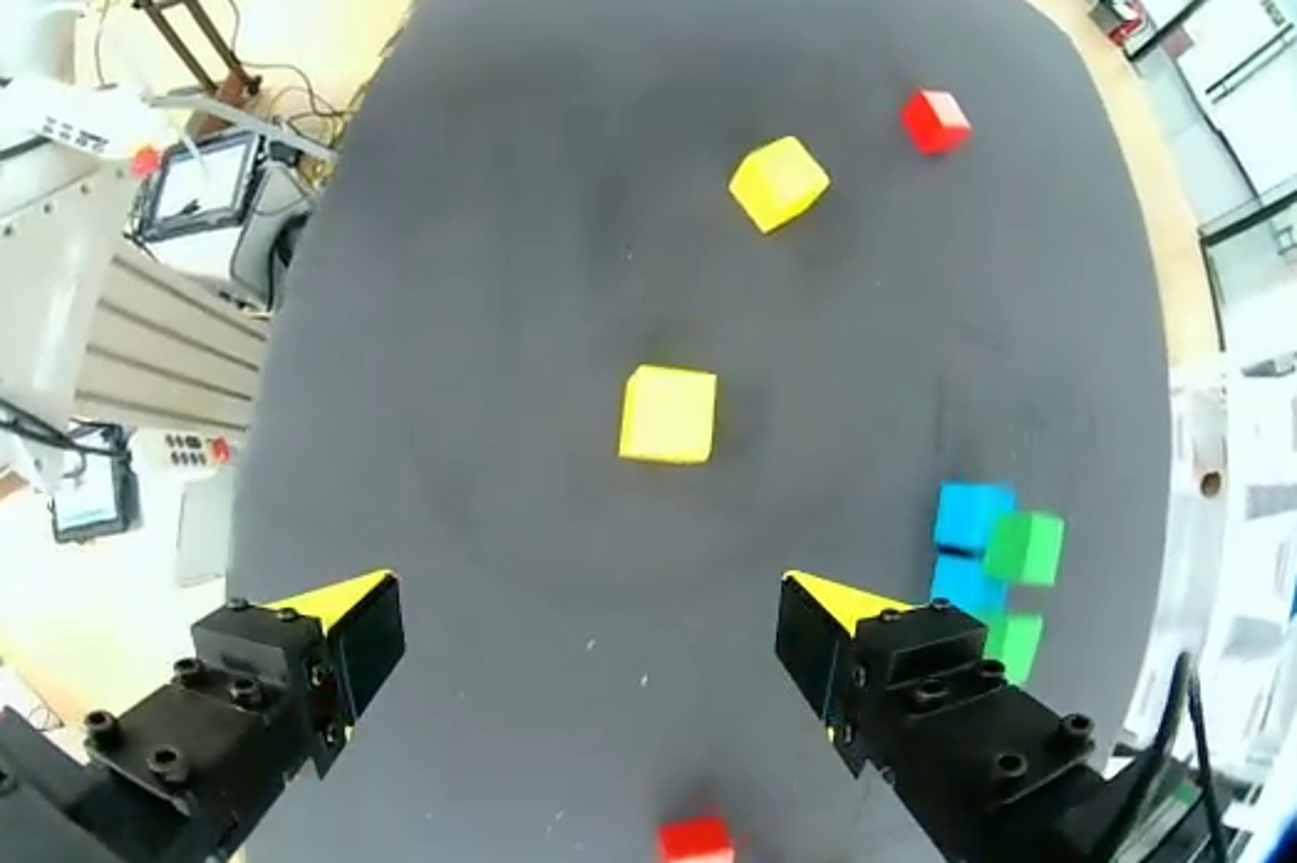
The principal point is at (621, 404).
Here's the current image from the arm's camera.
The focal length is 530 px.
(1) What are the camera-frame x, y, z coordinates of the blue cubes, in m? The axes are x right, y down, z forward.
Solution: (0.170, 0.056, 0.200)
